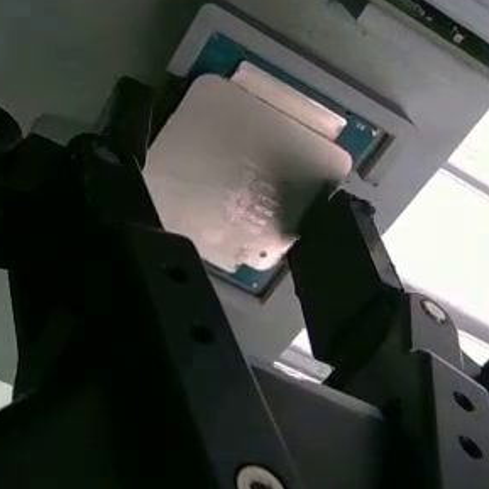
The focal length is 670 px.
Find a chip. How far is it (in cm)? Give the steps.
Location: (244, 181)
Opposite edges: (166, 121), (307, 207)
Span in pixels = √((307 − 166)² + (207 − 121)²) = 165 px
True span ≈ 4.0 cm
Distance = focal length × true span / span in pixels = 670 × 4.0 / 165 = 16.2 cm
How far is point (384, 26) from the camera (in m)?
0.135
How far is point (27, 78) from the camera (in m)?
0.162
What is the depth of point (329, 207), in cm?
15.5
